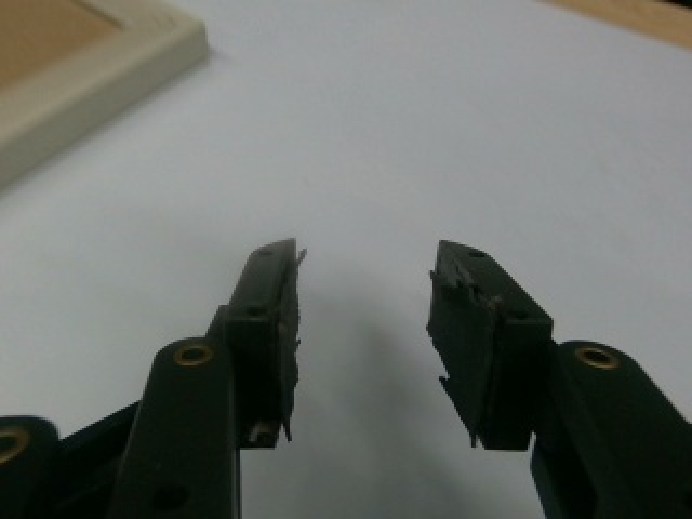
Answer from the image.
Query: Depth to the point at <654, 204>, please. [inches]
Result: 8.1 inches
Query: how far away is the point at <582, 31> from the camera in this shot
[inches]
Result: 11.1 inches
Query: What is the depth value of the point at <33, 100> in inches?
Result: 6.7 inches
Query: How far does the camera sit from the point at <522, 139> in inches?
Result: 8.6 inches
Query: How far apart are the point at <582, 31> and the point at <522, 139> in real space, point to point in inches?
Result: 4.6 inches
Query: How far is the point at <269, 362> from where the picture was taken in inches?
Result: 2.9 inches
